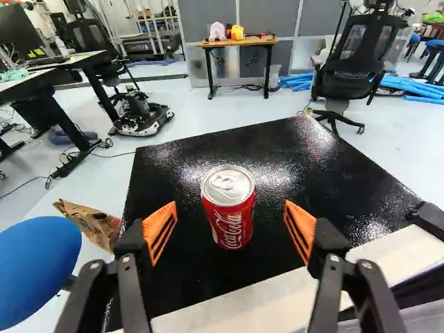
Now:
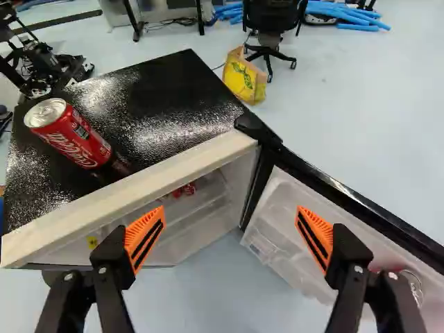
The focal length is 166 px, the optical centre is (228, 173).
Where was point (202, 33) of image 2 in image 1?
[266, 97]
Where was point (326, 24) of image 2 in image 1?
[392, 95]
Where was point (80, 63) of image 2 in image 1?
[164, 111]
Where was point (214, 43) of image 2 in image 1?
[279, 105]
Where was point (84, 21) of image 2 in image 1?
[172, 80]
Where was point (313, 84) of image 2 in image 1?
[386, 152]
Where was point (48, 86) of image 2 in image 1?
[136, 124]
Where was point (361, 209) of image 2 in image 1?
out of view
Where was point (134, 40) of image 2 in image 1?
[209, 98]
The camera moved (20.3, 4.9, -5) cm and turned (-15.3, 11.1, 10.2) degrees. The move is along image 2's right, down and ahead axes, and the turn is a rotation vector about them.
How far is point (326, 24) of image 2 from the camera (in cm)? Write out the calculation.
Match in image 1: (392, 95)
Lens distortion: too large to triangulate
Depth ≈ 241.3 cm
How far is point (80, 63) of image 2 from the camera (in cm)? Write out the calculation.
Match in image 1: (164, 111)
Lens distortion: too large to triangulate
Depth ≈ 166.3 cm
